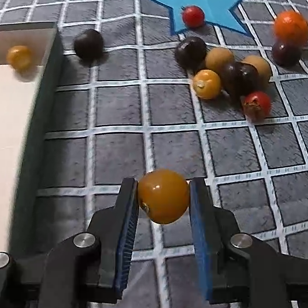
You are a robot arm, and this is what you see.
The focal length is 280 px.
please estimate depth for the red tomato seen at (192,16)
I need it in m. Reply in plain English.
Roughly 0.260 m from the viewpoint.
Please work out how wide the dark plum seen at (88,44) is. I need it in m. Reply in plain English.
Something like 0.027 m.
If you stretched a string from the yellow tomato seen at (164,196) straight to the red tomato seen at (192,16), how long would it be (m)? Reply in plain English.
Just about 0.198 m.
